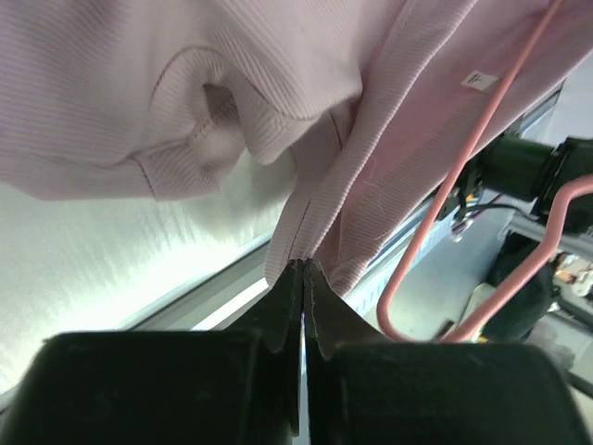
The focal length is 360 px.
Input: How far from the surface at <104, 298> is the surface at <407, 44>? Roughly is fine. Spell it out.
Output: one hundred sixty-three millimetres
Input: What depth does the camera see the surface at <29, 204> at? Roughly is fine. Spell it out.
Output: one hundred nine millimetres
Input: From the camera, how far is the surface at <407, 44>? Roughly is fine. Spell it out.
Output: one hundred fifty-four millimetres
